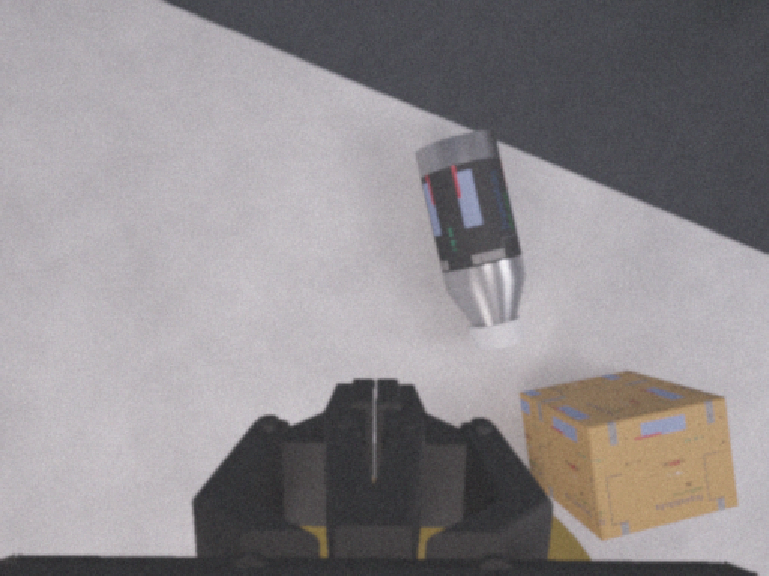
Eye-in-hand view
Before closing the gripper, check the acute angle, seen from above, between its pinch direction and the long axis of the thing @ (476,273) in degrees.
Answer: 75
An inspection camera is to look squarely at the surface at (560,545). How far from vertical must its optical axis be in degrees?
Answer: 29
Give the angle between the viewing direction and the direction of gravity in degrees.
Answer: 10
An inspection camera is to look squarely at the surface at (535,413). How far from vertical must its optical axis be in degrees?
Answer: 90
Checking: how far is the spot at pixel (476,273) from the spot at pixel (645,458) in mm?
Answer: 126
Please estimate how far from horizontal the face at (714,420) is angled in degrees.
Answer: 0
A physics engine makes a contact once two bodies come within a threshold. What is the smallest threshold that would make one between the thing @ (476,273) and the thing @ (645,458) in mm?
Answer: 40
